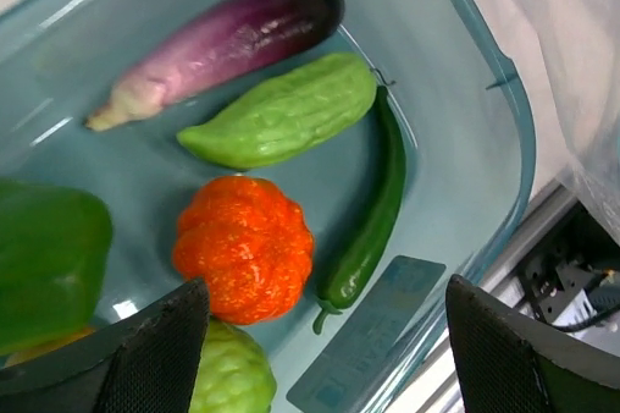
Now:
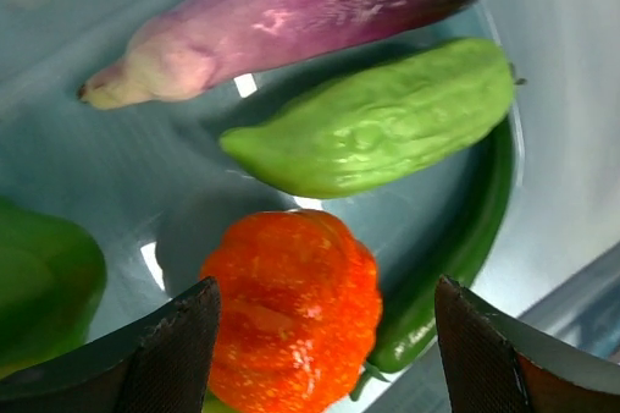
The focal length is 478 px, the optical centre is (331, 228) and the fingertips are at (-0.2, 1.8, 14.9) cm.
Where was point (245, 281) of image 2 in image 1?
[204, 213]
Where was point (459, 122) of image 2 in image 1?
[335, 102]
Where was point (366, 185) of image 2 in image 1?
[281, 152]
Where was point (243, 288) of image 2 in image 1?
[203, 219]
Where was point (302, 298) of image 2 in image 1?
[241, 214]
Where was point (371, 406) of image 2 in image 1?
[333, 338]
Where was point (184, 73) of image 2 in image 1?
[148, 96]
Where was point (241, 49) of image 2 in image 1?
[180, 77]
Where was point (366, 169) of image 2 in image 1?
[276, 139]
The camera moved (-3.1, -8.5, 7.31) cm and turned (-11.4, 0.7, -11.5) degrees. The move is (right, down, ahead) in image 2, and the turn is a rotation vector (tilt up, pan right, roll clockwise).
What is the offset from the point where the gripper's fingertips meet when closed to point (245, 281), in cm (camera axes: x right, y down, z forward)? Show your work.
In image 1: (204, 213)
Lens distortion: small
Without the rotation = (204, 213) rotated by (11.4, -0.7, 11.5) degrees = (209, 89)
Parallax in y = 89 - 281 = -192 px
Pixels from centre = 89 - 228 = -139 px
Depth = (focal length · move down - pixels from centre · move ahead) / parallax = (478 · (-8.5) - (-139) · 7.31) / (-192) = (-4063 - (-1016.09)) / (-192) = -3046.91 / (-192) = 15.9 cm
Right of the camera = (x - centre x) · depth / focal length = (245 - 331) · 15.9 / 478 = -2.9 cm
Down from the camera = (y - centre y) · depth / focal length = (281 - 228) · 15.9 / 478 = 1.8 cm
From the fingertips = (right, down, depth) - fingertips = (-2.9, 1.8, 15.9) - (-0.2, 1.8, 14.9) = (-2.7, 0.0, 1.0) cm
Is that point where the fingertips would close? maybe
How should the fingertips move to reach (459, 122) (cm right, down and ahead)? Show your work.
In image 1: (335, 102)
Lens distortion: small
Without the rotation = (335, 102) rotated by (11.4, -0.7, 11.5) degrees = (366, -3)
Parallax in y = -3 - 122 = -125 px
Pixels from centre = -3 - 228 = -231 px
Depth = (focal length · move down - pixels from centre · move ahead) / parallax = (478 · (-8.5) - (-231) · 7.31) / (-125) = (-4063 - (-1688.61)) / (-125) = -2374.39 / (-125) = 19.0 cm
Right of the camera = (x - centre x) · depth / focal length = (459 - 331) · 19.0 / 478 = 5.1 cm
Down from the camera = (y - centre y) · depth / focal length = (122 - 228) · 19.0 / 478 = -4.2 cm
From the fingertips = (right, down, depth) - fingertips = (5.1, -4.2, 19.0) - (-0.2, 1.8, 14.9) = (5.3, -6.0, 4.1) cm
Is that point where the fingertips would close? no
